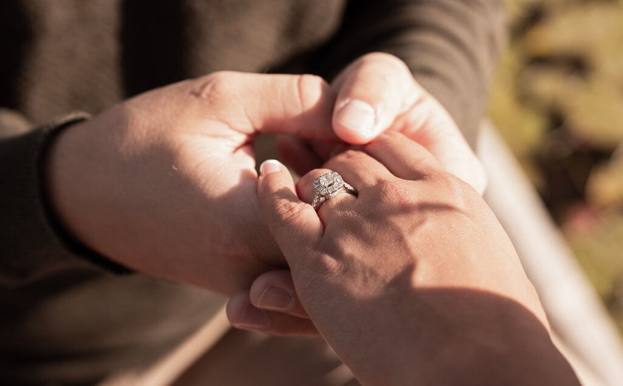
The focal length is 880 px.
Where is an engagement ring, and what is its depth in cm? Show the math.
Pixel: (330, 187)
Edges: (314, 195), (344, 182)
Size in the image = sqrt((344 - 314)^2 + (195 - 182)^2) = 33 px
Actual size: about 1.7 cm
Distance = focal length * actual size / size in the image = 880 * 1.7 / 33 = 45.3 cm
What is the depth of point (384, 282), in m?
0.387
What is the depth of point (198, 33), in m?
0.586
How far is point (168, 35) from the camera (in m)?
0.591
